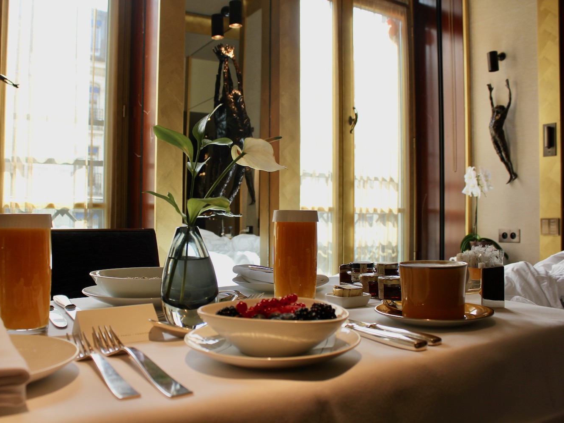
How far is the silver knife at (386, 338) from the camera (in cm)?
59.3
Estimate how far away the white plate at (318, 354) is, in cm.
50.6
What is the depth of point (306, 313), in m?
0.48
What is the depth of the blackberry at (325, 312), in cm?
49.6
